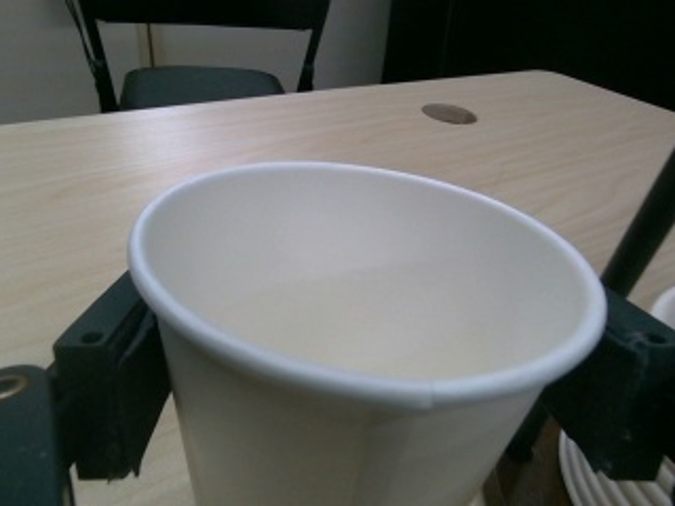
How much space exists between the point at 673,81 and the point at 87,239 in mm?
1152

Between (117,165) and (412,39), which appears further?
(412,39)

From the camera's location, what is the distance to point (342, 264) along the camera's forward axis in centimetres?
10.1

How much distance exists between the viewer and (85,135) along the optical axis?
0.30m

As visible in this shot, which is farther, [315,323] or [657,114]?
[657,114]

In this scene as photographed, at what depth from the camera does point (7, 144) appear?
0.908ft

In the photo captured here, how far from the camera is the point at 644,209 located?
0.09 m

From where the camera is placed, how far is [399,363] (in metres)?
0.10

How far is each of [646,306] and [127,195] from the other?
10.66 inches

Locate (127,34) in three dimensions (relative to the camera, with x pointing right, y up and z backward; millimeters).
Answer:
(-582, 605, -1219)

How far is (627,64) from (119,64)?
4.157 feet

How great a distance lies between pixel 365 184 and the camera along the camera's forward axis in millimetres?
101

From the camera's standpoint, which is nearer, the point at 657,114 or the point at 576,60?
the point at 657,114

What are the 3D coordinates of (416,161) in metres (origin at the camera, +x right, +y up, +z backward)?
(0.055, 0.065, -0.328)

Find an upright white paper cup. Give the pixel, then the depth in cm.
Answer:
(357, 315), 10.3 cm

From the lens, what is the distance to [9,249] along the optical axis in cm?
19.9

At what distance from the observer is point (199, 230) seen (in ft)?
0.27

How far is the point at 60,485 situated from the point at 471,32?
1524 mm
